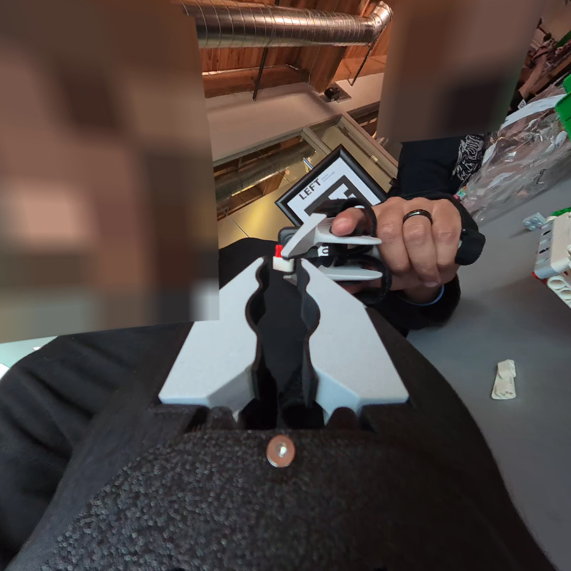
The vector from the red pin at 278,251 to the white truck model at 556,256 has a length of 16.9 centimetres.
The distance from the camera to the red pin at 278,251 is 15.6 centimetres.
In this photo, of the white truck model at 556,256 and the framed marker sign at 333,188, the one closer to the camera is the white truck model.
Looking through the camera, the spot at 528,410 is about 15.3 centimetres away.
Of the pair the spot at 555,535 and the spot at 400,360, the one farther out is the spot at 555,535.
Of the spot at 378,170 and the spot at 475,328, the more remote from the camera is the spot at 378,170.
